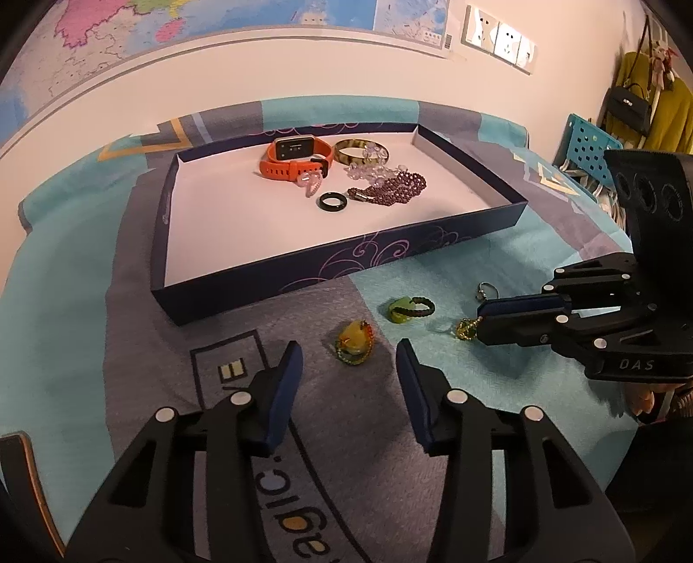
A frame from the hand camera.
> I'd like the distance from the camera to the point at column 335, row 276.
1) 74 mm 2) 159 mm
2
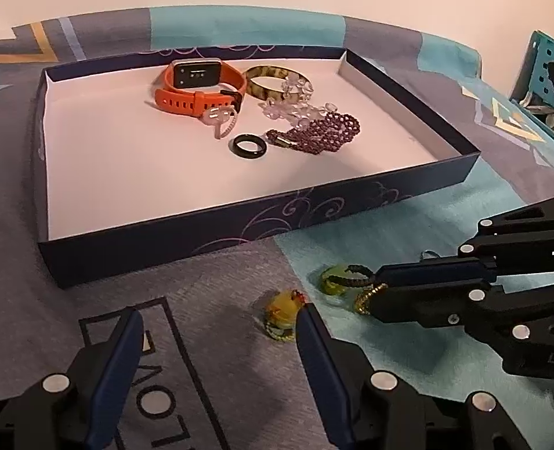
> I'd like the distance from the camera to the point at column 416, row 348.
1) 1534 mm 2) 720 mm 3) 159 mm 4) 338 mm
3
